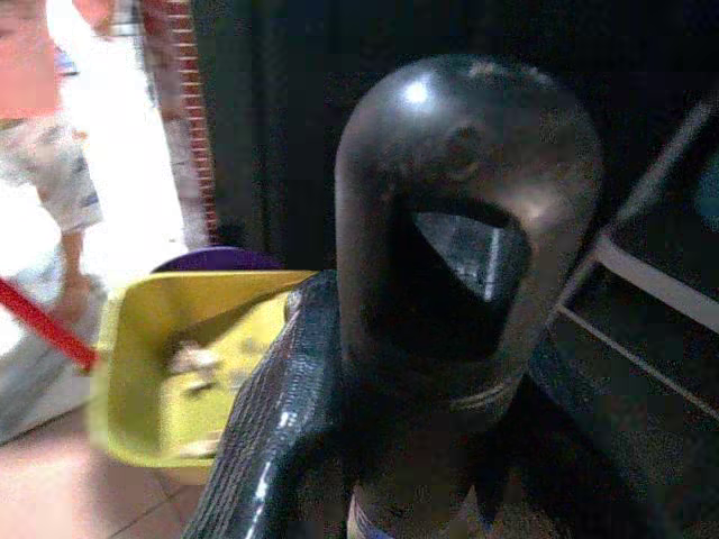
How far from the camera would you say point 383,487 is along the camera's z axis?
2.77 inches

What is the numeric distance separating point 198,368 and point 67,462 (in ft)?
1.58

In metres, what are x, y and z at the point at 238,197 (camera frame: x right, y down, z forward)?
(-0.247, -0.137, 0.935)

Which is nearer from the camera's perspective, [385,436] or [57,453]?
[385,436]

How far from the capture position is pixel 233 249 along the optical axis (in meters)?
0.87

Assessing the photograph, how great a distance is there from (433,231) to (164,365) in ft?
2.09

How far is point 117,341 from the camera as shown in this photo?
529mm

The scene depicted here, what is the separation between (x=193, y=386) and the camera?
0.60 m

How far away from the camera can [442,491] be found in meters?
0.07

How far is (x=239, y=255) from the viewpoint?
87.0cm

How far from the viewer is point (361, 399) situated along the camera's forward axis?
2.38 inches

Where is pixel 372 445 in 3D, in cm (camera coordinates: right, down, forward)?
(0.2, 2.5, 6.4)

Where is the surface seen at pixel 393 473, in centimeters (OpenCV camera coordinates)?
(0.5, 3.0, 6.7)

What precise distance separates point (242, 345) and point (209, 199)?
0.40 metres

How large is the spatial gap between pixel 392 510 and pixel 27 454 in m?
1.07

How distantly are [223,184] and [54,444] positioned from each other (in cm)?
59.7

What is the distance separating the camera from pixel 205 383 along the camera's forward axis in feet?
1.98

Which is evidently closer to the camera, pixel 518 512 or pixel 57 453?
pixel 518 512

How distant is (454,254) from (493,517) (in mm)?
38

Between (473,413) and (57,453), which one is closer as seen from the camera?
(473,413)

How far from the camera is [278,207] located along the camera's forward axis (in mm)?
961
